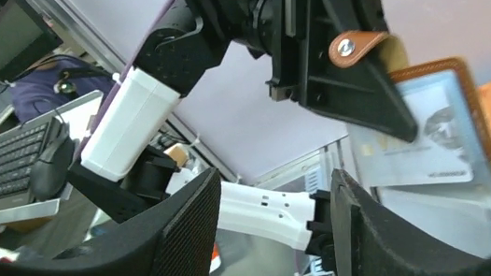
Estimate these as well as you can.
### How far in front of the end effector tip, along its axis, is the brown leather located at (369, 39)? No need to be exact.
11 cm along the approach axis.

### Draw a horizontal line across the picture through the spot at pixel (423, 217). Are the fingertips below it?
No.

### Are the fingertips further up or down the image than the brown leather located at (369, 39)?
In the image, the fingertips appear further down.

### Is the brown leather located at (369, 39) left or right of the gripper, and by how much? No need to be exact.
From here, 5 cm to the right.

